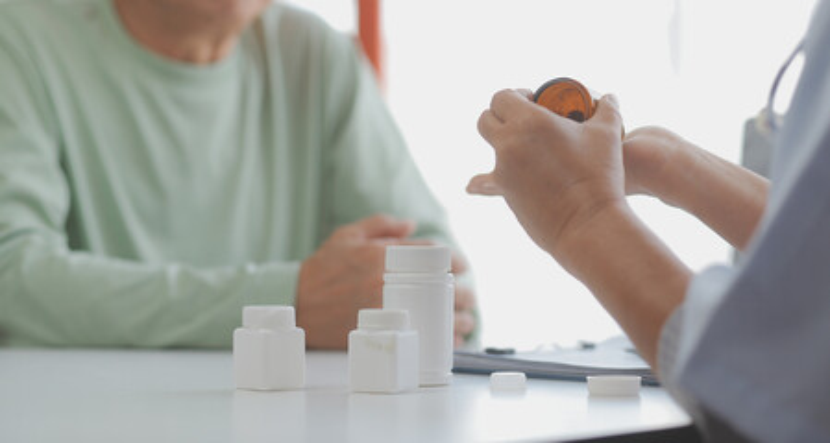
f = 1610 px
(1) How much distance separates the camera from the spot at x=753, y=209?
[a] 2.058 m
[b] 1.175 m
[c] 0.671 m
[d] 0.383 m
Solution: b
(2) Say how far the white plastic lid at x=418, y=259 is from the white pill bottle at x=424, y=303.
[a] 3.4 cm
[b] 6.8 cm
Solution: a
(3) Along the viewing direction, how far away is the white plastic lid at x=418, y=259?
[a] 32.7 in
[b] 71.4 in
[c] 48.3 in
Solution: c
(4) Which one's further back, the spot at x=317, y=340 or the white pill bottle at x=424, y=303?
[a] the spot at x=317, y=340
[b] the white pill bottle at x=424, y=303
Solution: a
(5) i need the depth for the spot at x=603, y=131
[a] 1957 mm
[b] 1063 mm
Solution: b
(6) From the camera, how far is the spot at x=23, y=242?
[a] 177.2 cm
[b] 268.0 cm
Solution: a
